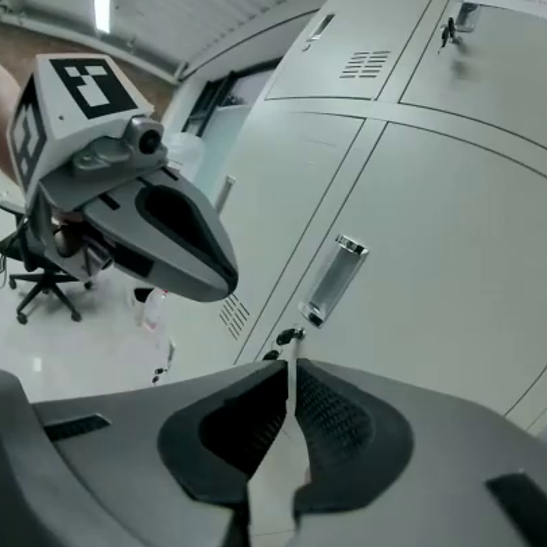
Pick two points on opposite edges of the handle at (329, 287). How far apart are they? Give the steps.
Actual size ≈ 11.2 cm
Opposite edges: (311, 322), (355, 240)
Size in pixels = sqrt((355 - 311)^2 + (322 - 240)^2) = 93 px
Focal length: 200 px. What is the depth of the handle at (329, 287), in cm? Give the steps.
Distance from the camera = focal length * actual size / size in pixels = 200 * 11.2 / 93 = 24.1 cm
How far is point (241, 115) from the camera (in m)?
2.02
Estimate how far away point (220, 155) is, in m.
2.17
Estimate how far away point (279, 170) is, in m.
0.31
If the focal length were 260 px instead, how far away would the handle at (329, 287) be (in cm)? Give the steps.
Distance from the camera = focal length * actual size / size in pixels = 260 * 11.2 / 93 = 31.3 cm
